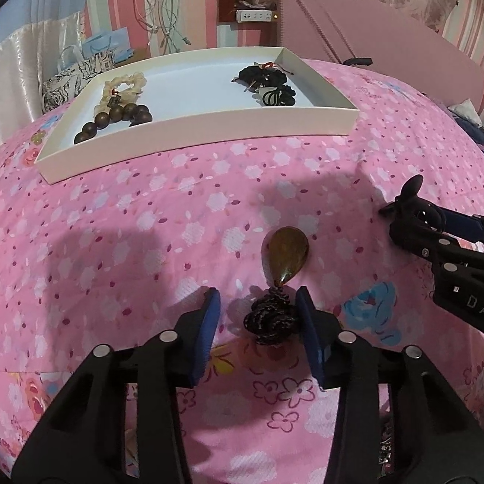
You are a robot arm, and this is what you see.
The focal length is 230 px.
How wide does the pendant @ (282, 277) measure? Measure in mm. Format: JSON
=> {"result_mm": 25}
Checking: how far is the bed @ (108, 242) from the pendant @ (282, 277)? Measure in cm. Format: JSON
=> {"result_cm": 12}
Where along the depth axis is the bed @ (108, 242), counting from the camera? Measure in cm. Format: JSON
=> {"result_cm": 14}
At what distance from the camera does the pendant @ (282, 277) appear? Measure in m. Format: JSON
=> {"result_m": 0.13}
